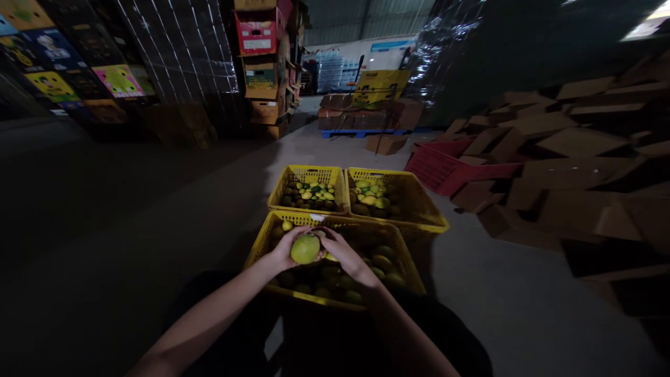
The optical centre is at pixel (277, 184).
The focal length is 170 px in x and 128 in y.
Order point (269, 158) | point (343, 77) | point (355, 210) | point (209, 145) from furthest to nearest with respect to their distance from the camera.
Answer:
point (343, 77) > point (209, 145) > point (269, 158) > point (355, 210)

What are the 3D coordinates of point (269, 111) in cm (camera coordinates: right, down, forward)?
(-9.3, -114.8, 195.7)

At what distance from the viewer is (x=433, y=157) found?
1.201 metres

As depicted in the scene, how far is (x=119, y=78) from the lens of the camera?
177.2 cm

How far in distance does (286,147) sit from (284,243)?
5.894 feet

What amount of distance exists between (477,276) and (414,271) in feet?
2.101

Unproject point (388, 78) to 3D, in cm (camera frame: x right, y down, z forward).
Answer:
(127.9, -162.8, 191.6)

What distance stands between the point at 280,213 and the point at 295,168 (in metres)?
0.523

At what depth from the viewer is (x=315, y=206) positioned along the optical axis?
39.72 inches

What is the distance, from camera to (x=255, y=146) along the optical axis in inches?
78.69

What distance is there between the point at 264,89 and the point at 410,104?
162.3 centimetres

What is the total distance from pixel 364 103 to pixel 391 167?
4.383 feet

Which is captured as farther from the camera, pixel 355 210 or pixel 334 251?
pixel 355 210

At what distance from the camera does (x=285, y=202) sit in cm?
102.3

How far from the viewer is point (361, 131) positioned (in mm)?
2095

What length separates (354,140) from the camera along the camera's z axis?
6.763 feet

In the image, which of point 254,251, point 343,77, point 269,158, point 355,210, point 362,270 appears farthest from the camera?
point 343,77

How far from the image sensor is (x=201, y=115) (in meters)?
2.015

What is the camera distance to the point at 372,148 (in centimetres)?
186.2

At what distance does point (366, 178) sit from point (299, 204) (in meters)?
0.478

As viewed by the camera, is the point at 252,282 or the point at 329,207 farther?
the point at 329,207

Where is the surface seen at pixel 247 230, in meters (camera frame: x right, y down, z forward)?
(-0.176, 0.360, 0.974)

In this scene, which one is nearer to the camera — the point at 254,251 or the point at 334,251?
the point at 334,251
